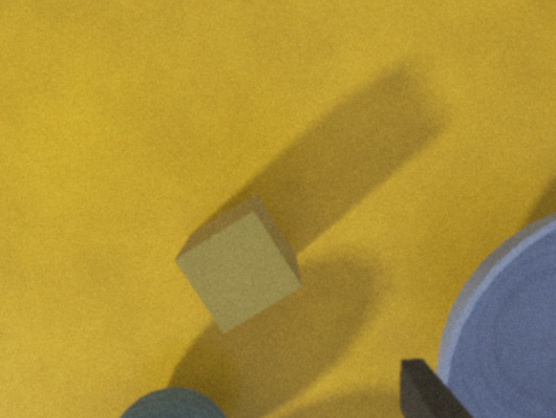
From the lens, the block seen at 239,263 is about 8 inches away.
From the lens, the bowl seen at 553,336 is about 10 inches away.
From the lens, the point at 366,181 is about 10 inches away.
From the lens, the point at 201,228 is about 10 inches away.
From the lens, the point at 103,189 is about 10 inches away.
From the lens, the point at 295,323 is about 10 inches away.
